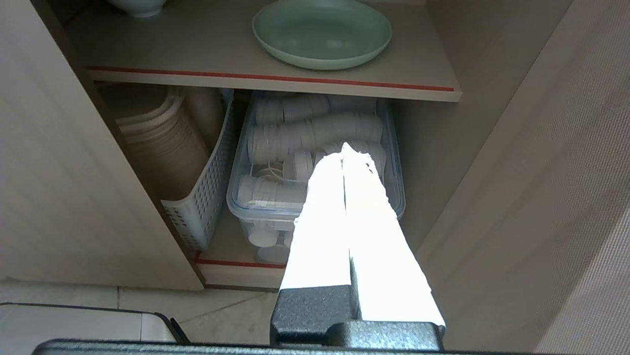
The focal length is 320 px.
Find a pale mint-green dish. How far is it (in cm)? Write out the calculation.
Location: (322, 32)
Endpoints: (254, 35), (392, 35)
Apparent span = 392 - 254 = 138 px
Physical span ~ 19.5 cm
Depth = focal length * physical span / apparent span = 320 * 19.5 / 138 = 45.2 cm
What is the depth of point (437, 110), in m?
0.49
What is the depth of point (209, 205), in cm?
67.2
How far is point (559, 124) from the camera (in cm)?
24.9
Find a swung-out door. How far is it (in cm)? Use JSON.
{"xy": [551, 197], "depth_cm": 25.8}
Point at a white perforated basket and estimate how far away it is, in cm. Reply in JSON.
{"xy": [197, 212], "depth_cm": 61.2}
